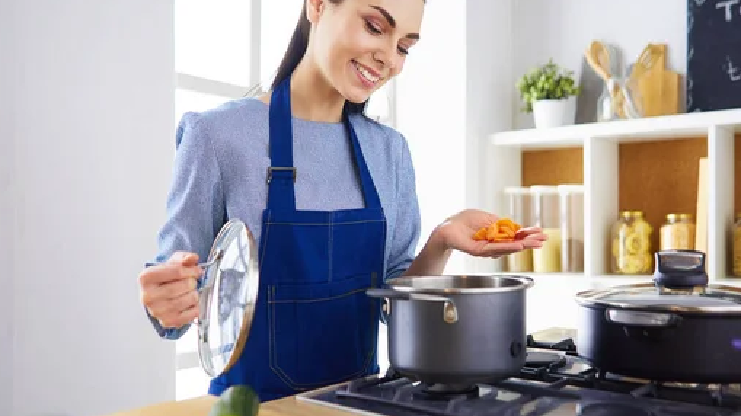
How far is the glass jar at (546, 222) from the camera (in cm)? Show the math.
Edge pixels: (544, 185), (548, 273)
Actual span ≈ 37.8 cm
Apparent span = √((548 − 544)² + (273 − 185)²) = 88 px
Focal length ≈ 690 px
Depth = focal length × actual span ÷ apparent span = 690 × 37.8 ÷ 88 = 296.4 cm
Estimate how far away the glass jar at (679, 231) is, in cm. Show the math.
Edge pixels: (677, 213), (677, 249)
Actual span ≈ 13.9 cm
Apparent span = 249 − 213 = 36 px
Depth = focal length × actual span ÷ apparent span = 690 × 13.9 ÷ 36 = 266.4 cm
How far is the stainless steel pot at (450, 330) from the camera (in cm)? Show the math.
Edge pixels: (367, 292), (527, 292)
Actual span ≈ 21.7 cm
Apparent span = 527 − 367 = 160 px
Depth = focal length × actual span ÷ apparent span = 690 × 21.7 ÷ 160 = 93.6 cm
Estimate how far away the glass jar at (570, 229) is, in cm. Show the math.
Edge pixels: (571, 184), (570, 273)
Actual span ≈ 37.5 cm
Apparent span = √((571 − 570)² + (273 − 184)²) = 89 px
Depth = focal length × actual span ÷ apparent span = 690 × 37.5 ÷ 89 = 290.7 cm
